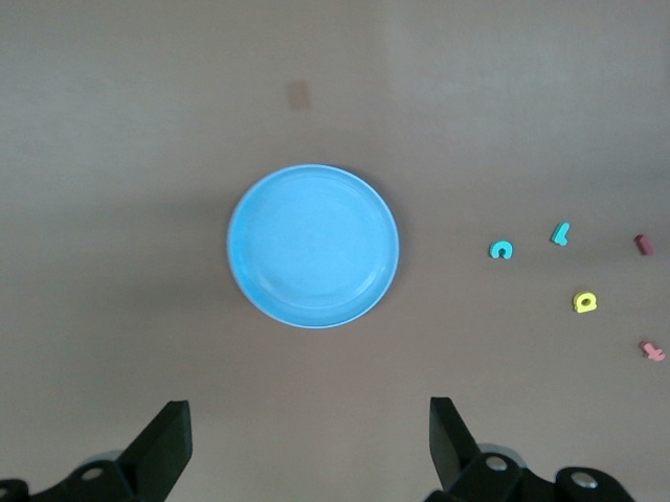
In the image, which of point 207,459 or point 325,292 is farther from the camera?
point 207,459

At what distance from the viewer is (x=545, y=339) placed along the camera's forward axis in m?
0.526

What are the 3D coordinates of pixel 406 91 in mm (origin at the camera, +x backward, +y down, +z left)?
(-444, -180, -75)

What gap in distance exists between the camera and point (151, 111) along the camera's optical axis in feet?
1.484

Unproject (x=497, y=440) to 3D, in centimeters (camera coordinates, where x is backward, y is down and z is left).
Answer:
(-56.8, 26.2, -22.5)

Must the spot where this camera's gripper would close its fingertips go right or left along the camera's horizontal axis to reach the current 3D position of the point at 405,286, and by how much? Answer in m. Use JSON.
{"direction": "right", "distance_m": 0.094}

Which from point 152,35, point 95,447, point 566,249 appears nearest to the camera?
point 152,35

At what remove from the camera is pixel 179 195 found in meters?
0.478

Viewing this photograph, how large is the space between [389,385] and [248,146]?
354mm

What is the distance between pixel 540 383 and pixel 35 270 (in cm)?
67.3

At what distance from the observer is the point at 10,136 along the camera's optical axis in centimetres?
46.1

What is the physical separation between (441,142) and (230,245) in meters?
0.268

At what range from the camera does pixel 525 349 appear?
1.739 ft

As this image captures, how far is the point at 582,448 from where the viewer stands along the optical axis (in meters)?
0.571

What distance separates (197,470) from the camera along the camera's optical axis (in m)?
0.584

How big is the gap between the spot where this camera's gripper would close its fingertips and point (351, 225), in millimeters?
331

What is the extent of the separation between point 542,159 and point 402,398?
1.149ft

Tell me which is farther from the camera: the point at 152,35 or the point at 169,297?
the point at 169,297

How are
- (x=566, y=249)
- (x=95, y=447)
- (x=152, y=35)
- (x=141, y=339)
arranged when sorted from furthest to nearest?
(x=95, y=447), (x=141, y=339), (x=566, y=249), (x=152, y=35)

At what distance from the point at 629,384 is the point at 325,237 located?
0.456m

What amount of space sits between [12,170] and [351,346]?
1.505 feet

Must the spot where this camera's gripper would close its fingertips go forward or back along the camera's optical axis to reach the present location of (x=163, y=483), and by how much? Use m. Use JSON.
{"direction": "back", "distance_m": 0.038}

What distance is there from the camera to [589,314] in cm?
51.5

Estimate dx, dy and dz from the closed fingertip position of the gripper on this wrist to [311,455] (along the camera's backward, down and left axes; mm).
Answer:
(-411, 223, 28)

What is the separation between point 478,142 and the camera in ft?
1.506

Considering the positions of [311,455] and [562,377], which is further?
[311,455]

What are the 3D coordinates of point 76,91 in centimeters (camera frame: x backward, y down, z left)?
(-44.7, -18.3, 29.1)
